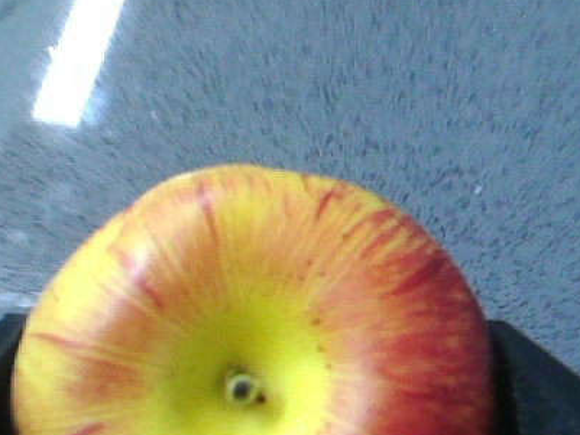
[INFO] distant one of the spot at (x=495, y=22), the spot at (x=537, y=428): spot at (x=495, y=22)
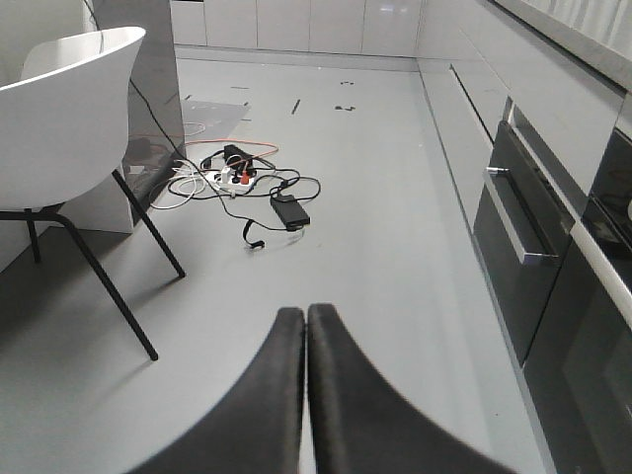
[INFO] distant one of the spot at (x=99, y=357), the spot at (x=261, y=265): spot at (x=261, y=265)
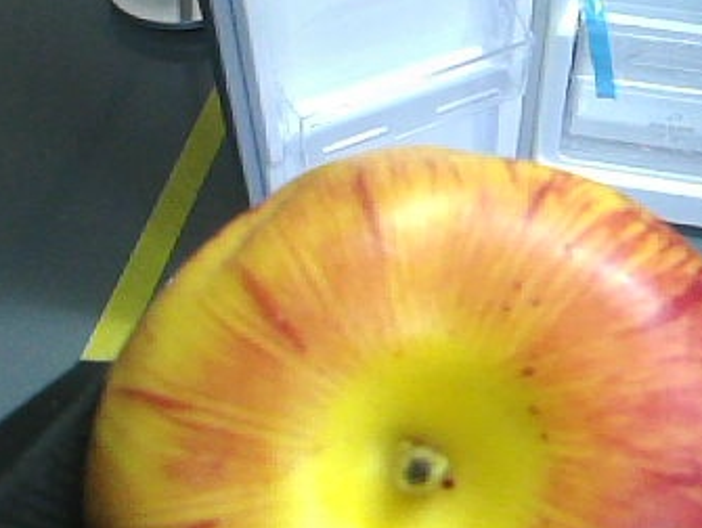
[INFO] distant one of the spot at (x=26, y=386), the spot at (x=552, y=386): spot at (x=26, y=386)
